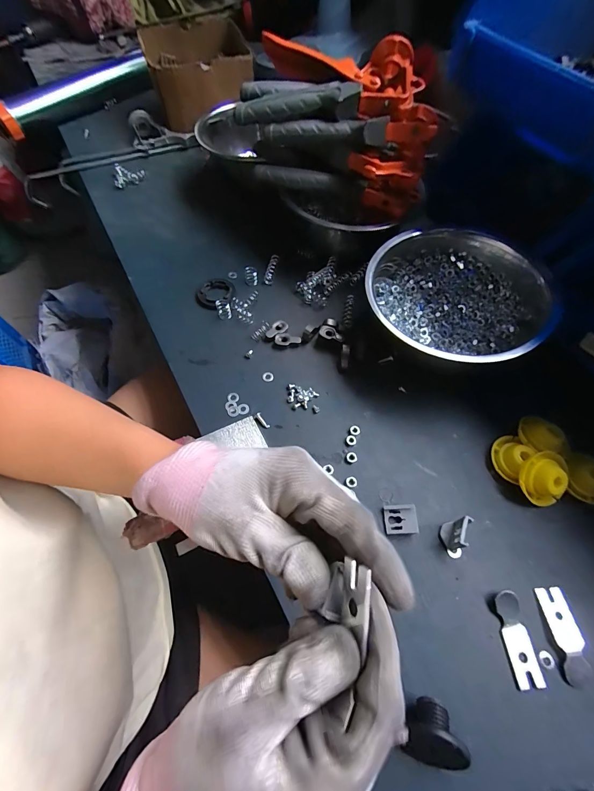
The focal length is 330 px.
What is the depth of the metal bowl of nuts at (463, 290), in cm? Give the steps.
Edge pixels: (366, 298), (557, 298)
Real size ≈ 21.6 cm
Size in the image = 557 − 366 = 191 px
Depth = focal length × real size ÷ size in the image = 330 × 21.6 ÷ 191 = 37.3 cm
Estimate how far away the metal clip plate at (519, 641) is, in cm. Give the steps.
Edge pixels: (500, 591), (533, 688)
Real size ≈ 8.1 cm
Size in the image = √((533 − 500)² + (688 − 591)²) = 102 px
Depth = focal length × real size ÷ size in the image = 330 × 8.1 ÷ 102 = 26.2 cm
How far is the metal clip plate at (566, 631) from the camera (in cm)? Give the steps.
Edge pixels: (548, 587), (583, 685)
Real size ≈ 8.2 cm
Size in the image = √((583 − 548)² + (685 − 587)²) = 104 px
Depth = focal length × real size ÷ size in the image = 330 × 8.2 ÷ 104 = 26.0 cm
